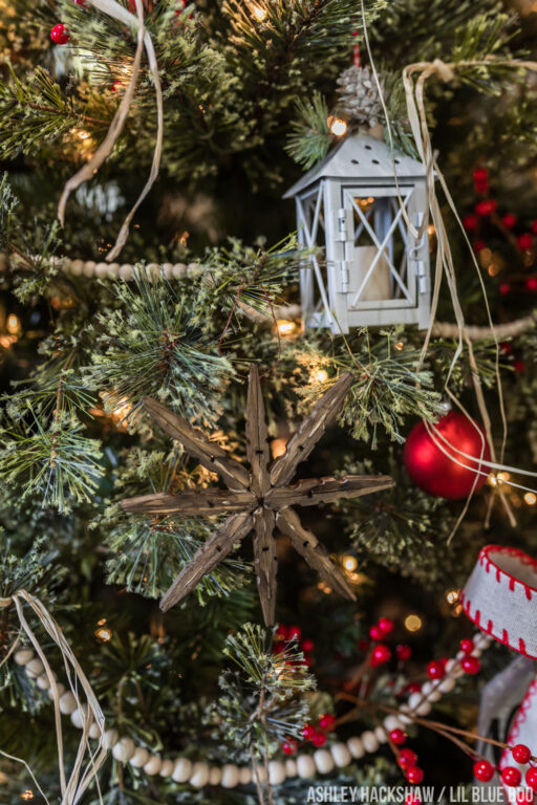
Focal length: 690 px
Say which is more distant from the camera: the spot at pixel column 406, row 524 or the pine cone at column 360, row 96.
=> The spot at pixel column 406, row 524
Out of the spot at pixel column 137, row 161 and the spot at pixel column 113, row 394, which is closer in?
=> The spot at pixel column 113, row 394
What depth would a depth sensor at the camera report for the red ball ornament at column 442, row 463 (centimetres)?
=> Roughly 47.7 centimeters
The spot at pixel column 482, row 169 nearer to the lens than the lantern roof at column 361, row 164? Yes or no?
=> No
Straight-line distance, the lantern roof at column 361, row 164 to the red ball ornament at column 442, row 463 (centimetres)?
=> Roughly 20.5 centimeters
